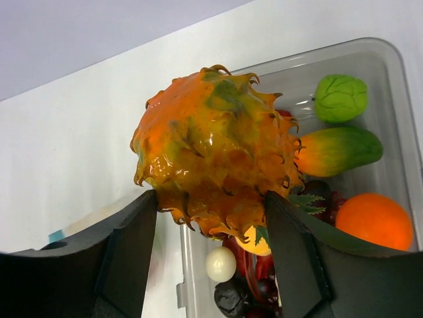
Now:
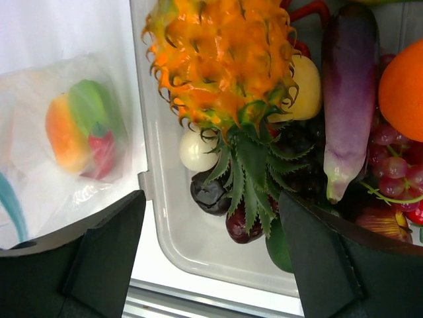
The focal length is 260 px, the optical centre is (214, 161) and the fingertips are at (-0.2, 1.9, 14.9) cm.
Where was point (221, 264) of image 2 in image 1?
out of view
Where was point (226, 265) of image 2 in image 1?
out of view
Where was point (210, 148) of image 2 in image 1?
[231, 258]
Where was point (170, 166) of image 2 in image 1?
[198, 277]
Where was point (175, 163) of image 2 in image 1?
[201, 275]
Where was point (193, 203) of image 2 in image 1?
[217, 309]
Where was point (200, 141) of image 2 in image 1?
[222, 255]
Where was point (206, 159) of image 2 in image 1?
[227, 272]
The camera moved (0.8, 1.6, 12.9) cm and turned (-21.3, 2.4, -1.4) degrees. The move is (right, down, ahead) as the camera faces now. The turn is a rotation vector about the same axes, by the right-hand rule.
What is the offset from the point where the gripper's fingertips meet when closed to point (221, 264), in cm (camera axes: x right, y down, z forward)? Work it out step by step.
Same point in image 1: out of view, so can't triangulate
Depth ≈ 28.9 cm
Right of the camera = (x - centre x) × depth / focal length = (221 - 214) × 28.9 / 260 = 0.8 cm
Down from the camera = (y - centre y) × depth / focal length = (264 - 161) × 28.9 / 260 = 11.4 cm
From the fingertips = (right, down, depth) - fingertips = (0.8, 11.4, 28.9) - (-0.2, 1.9, 14.9) = (1.0, 9.5, 14.0) cm
Would closing now pinch that exact spot? no
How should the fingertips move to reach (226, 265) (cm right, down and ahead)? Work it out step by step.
Same point in image 1: out of view, so can't triangulate
Depth ≈ 28.8 cm
Right of the camera = (x - centre x) × depth / focal length = (226 - 214) × 28.8 / 260 = 1.3 cm
Down from the camera = (y - centre y) × depth / focal length = (265 - 161) × 28.8 / 260 = 11.5 cm
From the fingertips = (right, down, depth) - fingertips = (1.3, 11.5, 28.8) - (-0.2, 1.9, 14.9) = (1.5, 9.6, 13.9) cm
Would closing now pinch that exact spot? no
